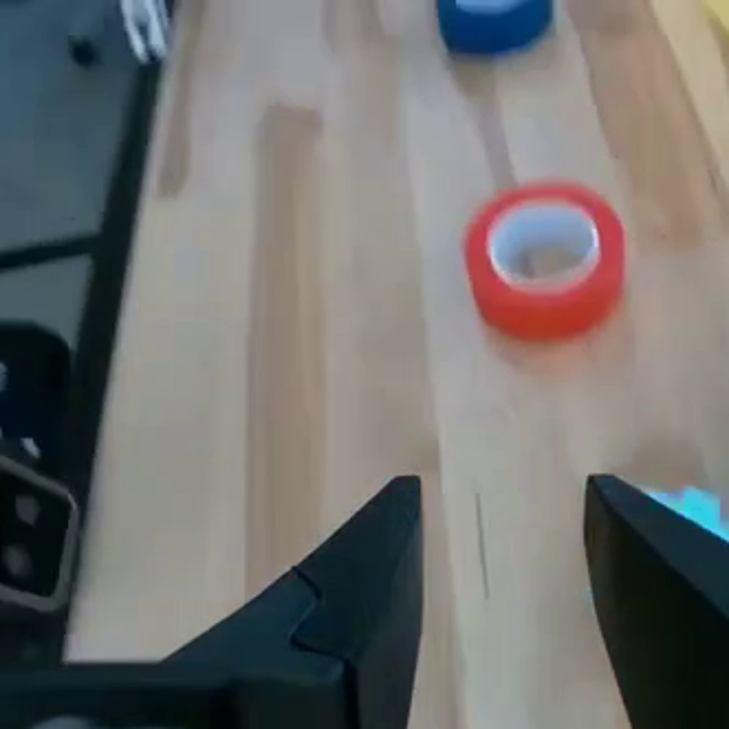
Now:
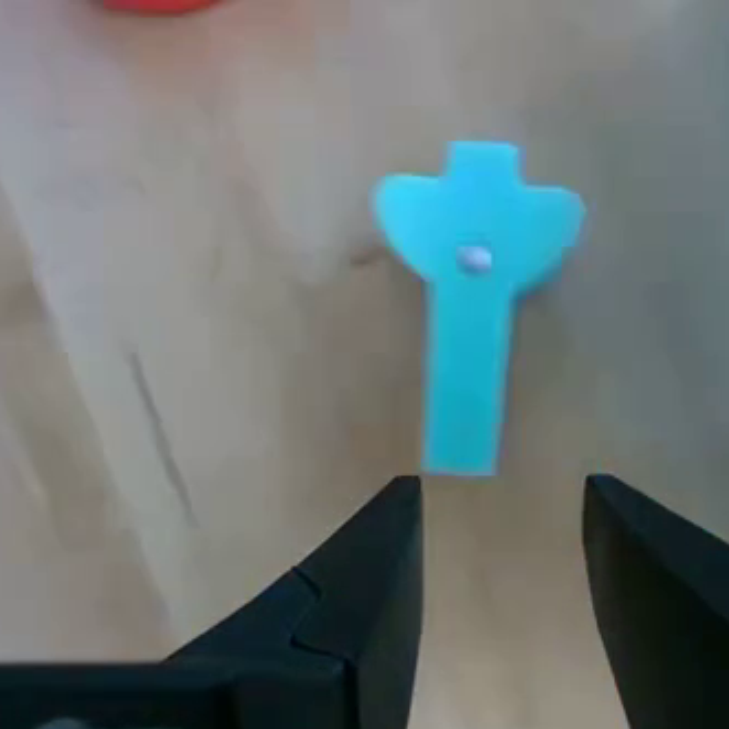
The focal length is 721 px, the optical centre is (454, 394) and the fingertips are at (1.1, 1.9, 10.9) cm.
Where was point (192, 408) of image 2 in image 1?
[503, 532]
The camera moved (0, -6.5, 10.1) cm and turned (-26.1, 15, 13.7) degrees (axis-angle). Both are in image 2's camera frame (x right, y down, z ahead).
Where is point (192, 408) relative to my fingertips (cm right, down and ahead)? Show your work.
In image 1: (503, 532)
Lens distortion: small
With the camera's turn undone = (503, 532) rotated by (26.1, -15, -13.7) degrees = (302, 206)
Shift in y = 206 − 408 = -202 px
Pixels from centre = 206 − 394 = -188 px
Depth = (focal length × move down − pixels from centre × move ahead) / shift = (721 × (-6.5) − (-188) × 10.1) / (-202) = (-4686.5 − (-1898.8)) / (-202) = -2787.7 / (-202) = 13.8 cm
Right of the camera = (x − centre x) × depth / focal length = (192 − 454) × 13.8 / 721 = -5.0 cm
Down from the camera = (y − centre y) × depth / focal length = (408 − 394) × 13.8 / 721 = 0.3 cm
From the fingertips = (right, down, depth) − fingertips = (-5.0, 0.3, 13.8) − (1.1, 1.9, 10.9) = (-6.1, -1.6, 2.9) cm
Between the fingers? no
